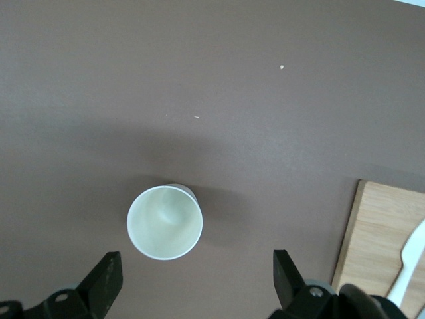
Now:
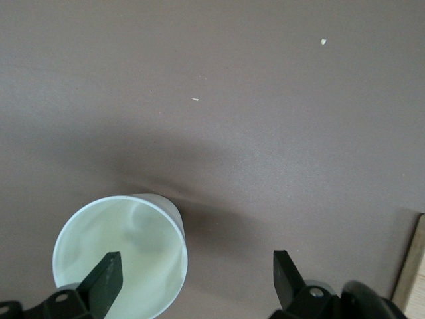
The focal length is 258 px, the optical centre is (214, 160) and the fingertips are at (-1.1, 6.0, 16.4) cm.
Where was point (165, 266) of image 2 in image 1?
[188, 228]
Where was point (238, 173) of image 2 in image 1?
[231, 164]
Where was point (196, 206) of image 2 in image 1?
[205, 188]
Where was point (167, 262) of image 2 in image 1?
[189, 226]
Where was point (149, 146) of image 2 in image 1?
[168, 151]
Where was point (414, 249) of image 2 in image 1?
[355, 204]
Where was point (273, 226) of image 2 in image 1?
[258, 198]
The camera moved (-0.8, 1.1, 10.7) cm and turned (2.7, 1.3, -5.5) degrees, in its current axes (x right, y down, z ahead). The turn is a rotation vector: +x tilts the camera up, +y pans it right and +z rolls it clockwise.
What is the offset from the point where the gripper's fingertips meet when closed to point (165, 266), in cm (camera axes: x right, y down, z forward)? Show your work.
In image 1: (188, 228)
Lens distortion: small
Corrected for the turn = (188, 228) rotated by (-2.7, -1.3, 5.5) degrees = (175, 238)
Shift in y = 238 - 266 = -28 px
Pixels from centre = 238 - 160 = 78 px
Depth = (focal length × move down - pixels from centre × move ahead) / shift = (258 × 1.1 - 78 × 10.7) / (-28) = (283.8 - 834.6) / (-28) = -550.8 / (-28) = 19.7 cm
Right of the camera = (x - centre x) × depth / focal length = (165 - 214) × 19.7 / 258 = -3.7 cm
Down from the camera = (y - centre y) × depth / focal length = (266 - 160) × 19.7 / 258 = 8.1 cm
From the fingertips = (right, down, depth) - fingertips = (-3.7, 8.1, 19.7) - (-1.1, 6.0, 16.4) = (-2.6, 2.1, 3.3) cm
Would the fingertips close on that exact spot? no
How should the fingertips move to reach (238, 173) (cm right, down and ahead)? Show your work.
In image 1: (231, 164)
Lens distortion: small, but the parallax is too slight for a reliable depth
Depth ≈ 22.5 cm
Right of the camera = (x - centre x) × depth / focal length = (238 - 214) × 22.5 / 258 = 2.1 cm
Down from the camera = (y - centre y) × depth / focal length = (173 - 160) × 22.5 / 258 = 1.1 cm
From the fingertips = (right, down, depth) - fingertips = (2.1, 1.1, 22.5) - (-1.1, 6.0, 16.4) = (3.2, -4.9, 6.1) cm
Would the fingertips close on that exact spot? no
